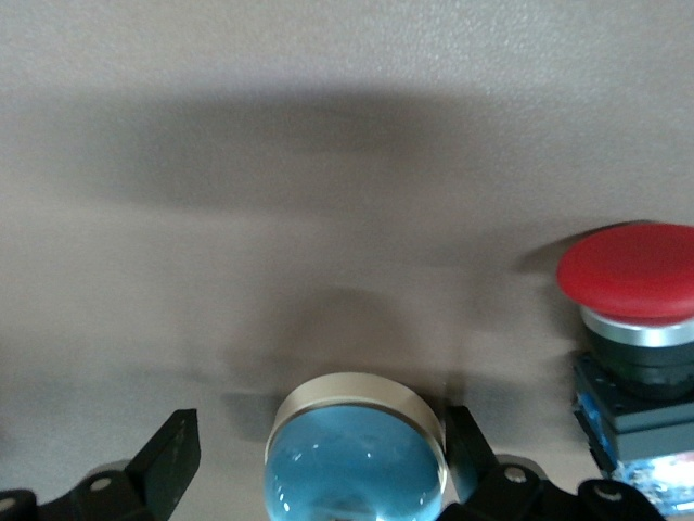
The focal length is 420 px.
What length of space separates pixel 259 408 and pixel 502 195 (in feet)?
0.36

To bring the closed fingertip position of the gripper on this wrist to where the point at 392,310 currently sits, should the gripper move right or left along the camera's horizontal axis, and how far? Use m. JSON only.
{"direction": "right", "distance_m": 0.024}

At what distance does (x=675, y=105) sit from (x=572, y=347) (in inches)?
2.83

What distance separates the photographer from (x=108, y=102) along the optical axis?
119mm

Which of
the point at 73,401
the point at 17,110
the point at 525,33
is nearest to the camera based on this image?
the point at 525,33

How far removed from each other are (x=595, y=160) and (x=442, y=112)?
4.2cm

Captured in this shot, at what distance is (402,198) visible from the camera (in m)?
0.12

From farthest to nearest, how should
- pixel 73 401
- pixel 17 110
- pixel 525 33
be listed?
1. pixel 73 401
2. pixel 17 110
3. pixel 525 33

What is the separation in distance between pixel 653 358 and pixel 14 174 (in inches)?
7.31

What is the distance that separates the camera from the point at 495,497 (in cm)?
9.6

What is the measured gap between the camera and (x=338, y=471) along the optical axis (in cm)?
11.8

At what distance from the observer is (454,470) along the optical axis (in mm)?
135

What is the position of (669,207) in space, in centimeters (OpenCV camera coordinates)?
(8.7, -1.5, 11.2)

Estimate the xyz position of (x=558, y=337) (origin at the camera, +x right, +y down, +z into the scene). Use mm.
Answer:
(65, 23, 130)

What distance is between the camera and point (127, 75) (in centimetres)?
11.5

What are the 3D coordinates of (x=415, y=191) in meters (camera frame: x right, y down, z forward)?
(0.019, -0.020, 0.118)

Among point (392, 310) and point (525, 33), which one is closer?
point (525, 33)

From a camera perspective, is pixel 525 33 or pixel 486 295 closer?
pixel 525 33

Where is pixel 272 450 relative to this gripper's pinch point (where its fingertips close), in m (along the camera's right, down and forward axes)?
(-0.013, 0.000, -0.032)

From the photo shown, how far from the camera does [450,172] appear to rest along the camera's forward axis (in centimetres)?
11.5

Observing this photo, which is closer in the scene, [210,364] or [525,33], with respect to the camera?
[525,33]

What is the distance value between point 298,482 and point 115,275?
0.09 m

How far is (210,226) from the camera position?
0.13 meters

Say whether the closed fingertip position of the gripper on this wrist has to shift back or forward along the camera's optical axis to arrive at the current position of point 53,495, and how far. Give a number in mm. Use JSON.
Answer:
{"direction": "forward", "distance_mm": 20}

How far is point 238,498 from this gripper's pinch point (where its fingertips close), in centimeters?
5.2

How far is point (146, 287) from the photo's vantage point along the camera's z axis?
139 mm

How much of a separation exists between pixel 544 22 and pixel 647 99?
32 millimetres
